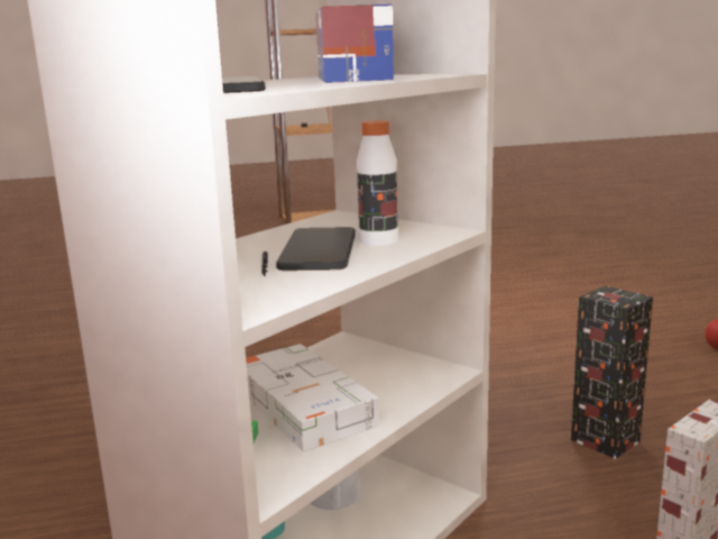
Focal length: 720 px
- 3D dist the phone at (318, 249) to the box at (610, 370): 48.2 cm
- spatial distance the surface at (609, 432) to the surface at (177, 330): 67.5 cm
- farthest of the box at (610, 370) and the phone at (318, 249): the box
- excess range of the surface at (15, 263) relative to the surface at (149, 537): 139.4 cm
